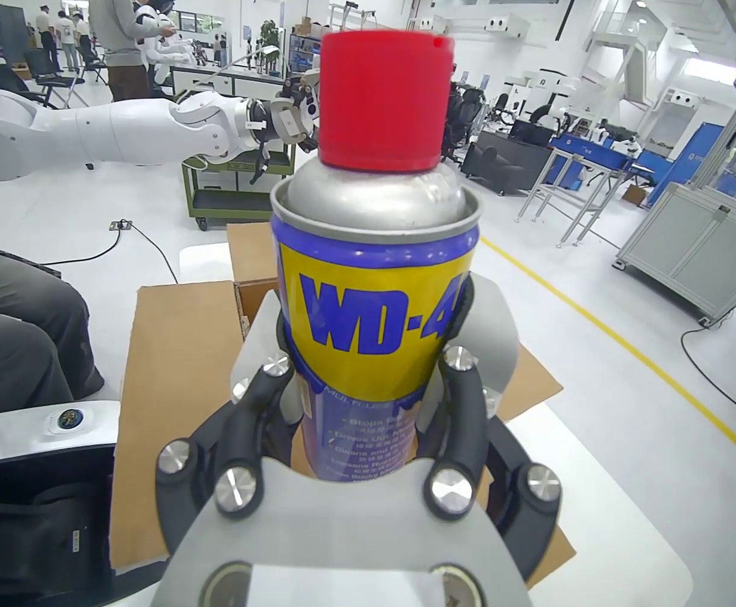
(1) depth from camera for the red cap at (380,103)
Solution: Roughly 6 centimetres
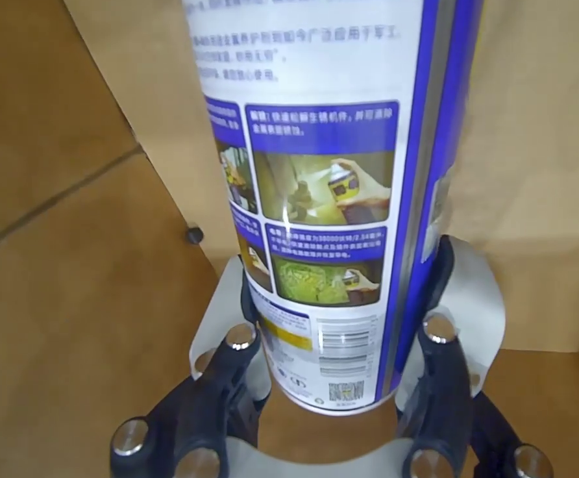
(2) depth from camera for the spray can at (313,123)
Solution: Roughly 5 centimetres
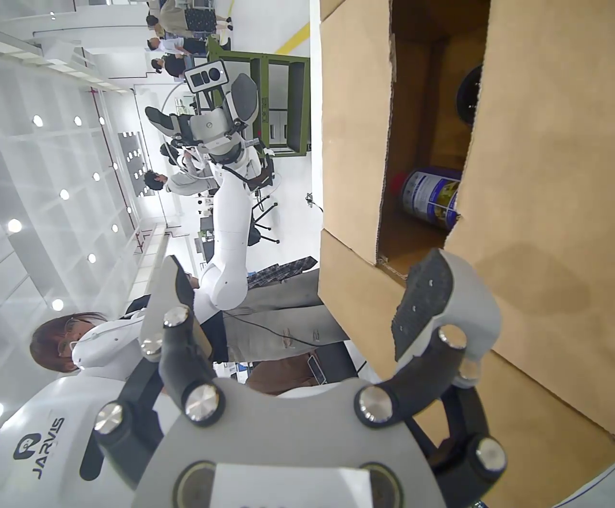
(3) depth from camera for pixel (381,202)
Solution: Roughly 20 centimetres
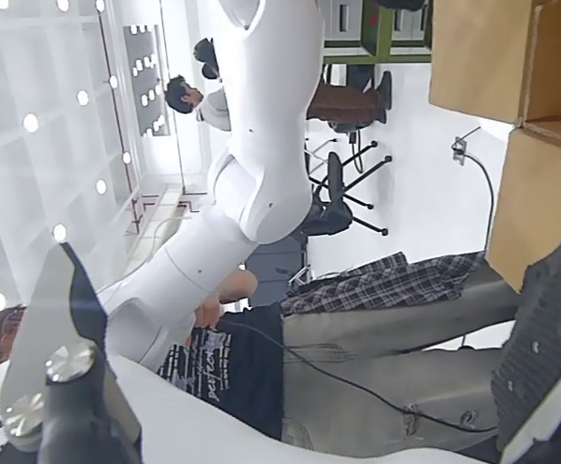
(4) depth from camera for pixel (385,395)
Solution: Roughly 88 centimetres
